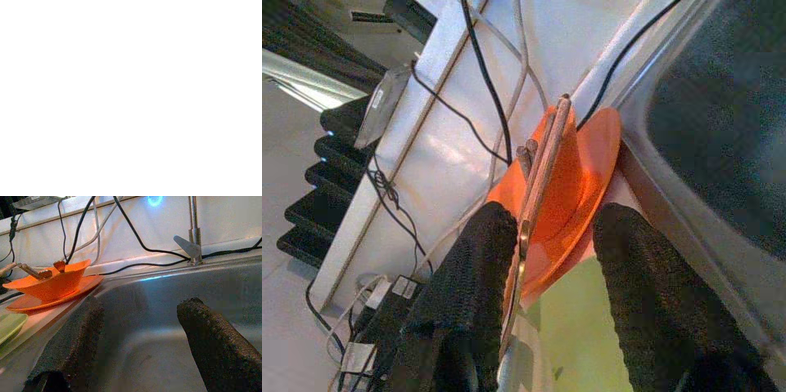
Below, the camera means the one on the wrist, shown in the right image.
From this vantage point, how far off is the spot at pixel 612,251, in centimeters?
9.0 centimeters.
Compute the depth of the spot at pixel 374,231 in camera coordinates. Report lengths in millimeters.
I'd estimate 590 millimeters.
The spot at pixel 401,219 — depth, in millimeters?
The camera is 565 millimeters from the spot at pixel 401,219.
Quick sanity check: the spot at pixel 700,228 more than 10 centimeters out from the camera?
yes
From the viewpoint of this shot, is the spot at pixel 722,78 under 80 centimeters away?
yes
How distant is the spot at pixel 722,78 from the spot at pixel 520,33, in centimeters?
Straight line: 22.2 centimeters.
